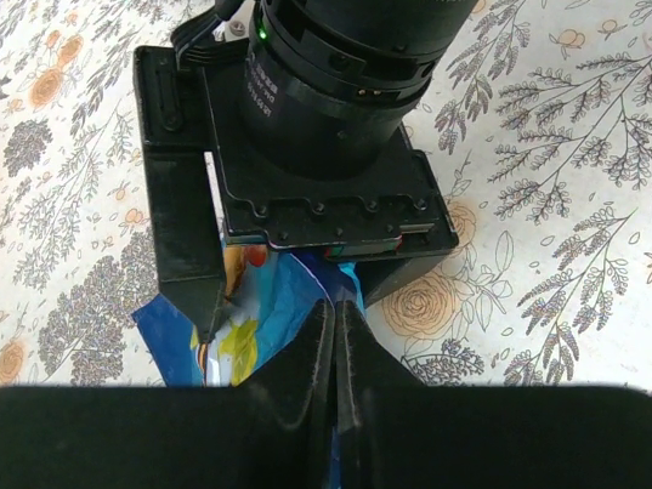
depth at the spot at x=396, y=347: 26.3cm.
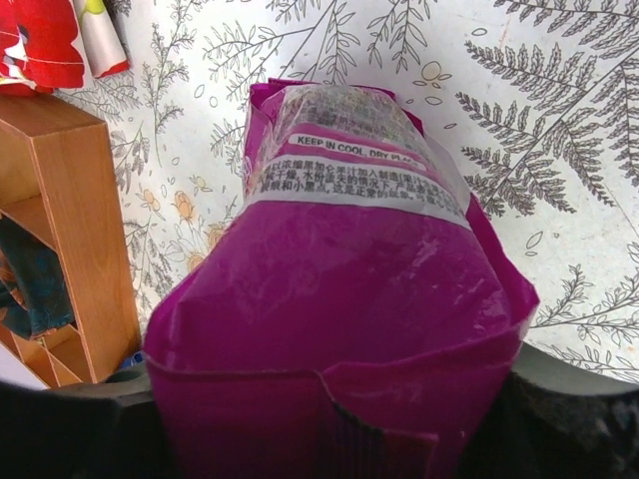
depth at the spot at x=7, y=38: 27.6cm.
